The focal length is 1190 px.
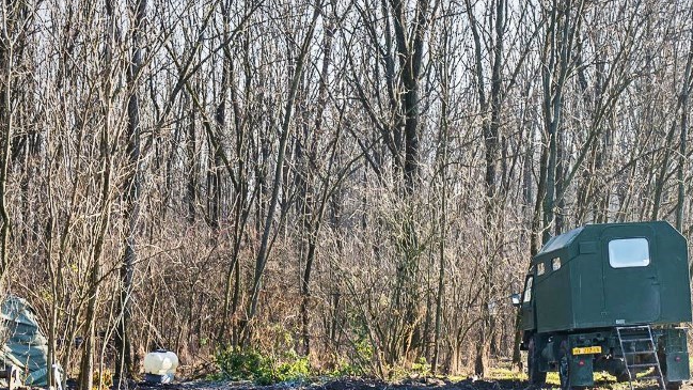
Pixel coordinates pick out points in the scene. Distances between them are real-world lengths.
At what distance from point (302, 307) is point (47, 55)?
592 inches

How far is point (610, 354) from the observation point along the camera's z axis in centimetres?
2038

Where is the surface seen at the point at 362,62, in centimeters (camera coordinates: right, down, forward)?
(43, -348, 3133)

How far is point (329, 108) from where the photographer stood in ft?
113

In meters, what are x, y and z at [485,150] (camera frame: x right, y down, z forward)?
(3.79, -1.22, 32.31)

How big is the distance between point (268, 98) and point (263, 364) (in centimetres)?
1266

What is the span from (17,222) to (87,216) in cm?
535

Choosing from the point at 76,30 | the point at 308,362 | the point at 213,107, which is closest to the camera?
the point at 76,30

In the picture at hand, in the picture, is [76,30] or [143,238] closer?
[76,30]

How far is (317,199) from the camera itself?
3204 cm

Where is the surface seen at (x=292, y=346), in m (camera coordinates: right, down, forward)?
(-1.21, 3.39, 26.44)

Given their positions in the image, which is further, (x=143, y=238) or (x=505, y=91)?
(x=505, y=91)

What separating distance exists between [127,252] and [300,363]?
24.3ft

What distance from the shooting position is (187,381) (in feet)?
73.4

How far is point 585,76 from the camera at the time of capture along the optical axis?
3423 cm

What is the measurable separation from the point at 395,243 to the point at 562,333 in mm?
3734

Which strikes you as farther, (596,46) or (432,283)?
(596,46)

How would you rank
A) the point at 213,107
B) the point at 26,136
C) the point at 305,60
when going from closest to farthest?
the point at 26,136 < the point at 305,60 < the point at 213,107

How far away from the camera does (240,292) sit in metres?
26.0

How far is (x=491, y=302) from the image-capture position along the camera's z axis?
24.2m

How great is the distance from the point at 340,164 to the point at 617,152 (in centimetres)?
839

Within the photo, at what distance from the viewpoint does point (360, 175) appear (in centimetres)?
4041

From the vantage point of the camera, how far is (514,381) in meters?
23.2
